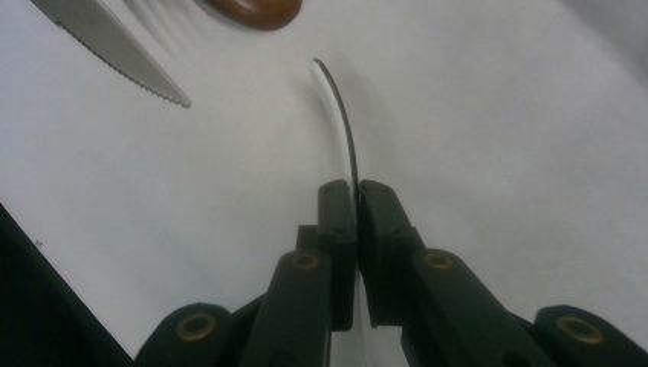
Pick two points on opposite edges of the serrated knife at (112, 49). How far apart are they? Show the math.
Real size: about 1.6 cm
Endpoints: (105, 60), (127, 31)
Size in pixels = sqrt((127 - 105)^2 + (60 - 31)^2) = 36 px
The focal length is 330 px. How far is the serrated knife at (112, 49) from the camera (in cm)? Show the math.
Distance = focal length * real size / size in pixels = 330 * 1.6 / 36 = 14.7 cm
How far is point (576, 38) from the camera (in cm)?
12.2
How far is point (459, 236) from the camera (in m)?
0.126
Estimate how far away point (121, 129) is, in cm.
14.2
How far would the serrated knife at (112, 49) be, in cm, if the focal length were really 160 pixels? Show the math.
Distance = focal length * real size / size in pixels = 160 * 1.6 / 36 = 7.1 cm
